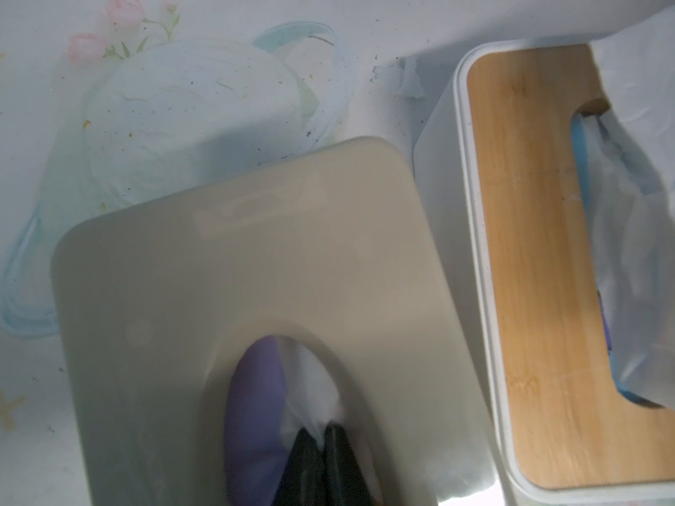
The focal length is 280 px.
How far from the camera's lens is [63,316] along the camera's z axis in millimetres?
82

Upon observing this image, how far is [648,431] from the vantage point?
11.0cm

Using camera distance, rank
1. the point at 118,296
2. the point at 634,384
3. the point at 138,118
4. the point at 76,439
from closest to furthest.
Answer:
the point at 118,296
the point at 634,384
the point at 76,439
the point at 138,118

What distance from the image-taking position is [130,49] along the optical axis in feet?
0.641

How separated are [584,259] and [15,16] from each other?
1.211ft

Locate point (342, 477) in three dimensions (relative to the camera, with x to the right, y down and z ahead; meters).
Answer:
(0.001, 0.052, 0.067)

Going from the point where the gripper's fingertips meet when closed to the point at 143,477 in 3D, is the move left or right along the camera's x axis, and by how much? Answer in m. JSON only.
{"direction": "left", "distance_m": 0.051}

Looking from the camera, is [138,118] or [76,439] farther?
[138,118]

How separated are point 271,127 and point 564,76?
0.152 metres

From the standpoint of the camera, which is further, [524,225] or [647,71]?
[524,225]

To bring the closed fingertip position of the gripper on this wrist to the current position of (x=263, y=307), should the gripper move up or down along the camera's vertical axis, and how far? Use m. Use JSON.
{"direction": "up", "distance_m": 0.040}

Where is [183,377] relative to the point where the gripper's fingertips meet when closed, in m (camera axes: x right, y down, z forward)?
(-0.042, -0.021, -0.010)

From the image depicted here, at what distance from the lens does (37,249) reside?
0.171m

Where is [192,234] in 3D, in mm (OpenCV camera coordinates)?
(-47, -5, 89)

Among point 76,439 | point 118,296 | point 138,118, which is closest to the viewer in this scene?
point 118,296

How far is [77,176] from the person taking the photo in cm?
18.0

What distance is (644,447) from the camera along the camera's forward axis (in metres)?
0.110

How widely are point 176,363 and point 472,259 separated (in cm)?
11.3

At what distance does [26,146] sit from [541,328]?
310mm

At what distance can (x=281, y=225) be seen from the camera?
0.093 m

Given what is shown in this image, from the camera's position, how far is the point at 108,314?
8.2 cm

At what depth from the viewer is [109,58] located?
0.194 m

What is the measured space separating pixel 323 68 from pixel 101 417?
8.24 inches

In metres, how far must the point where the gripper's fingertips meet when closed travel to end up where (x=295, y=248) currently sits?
0.058

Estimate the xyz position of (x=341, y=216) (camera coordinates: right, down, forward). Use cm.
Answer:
(0.1, -1.1, 9.5)

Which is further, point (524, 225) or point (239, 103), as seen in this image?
point (239, 103)

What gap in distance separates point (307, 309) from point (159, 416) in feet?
0.174
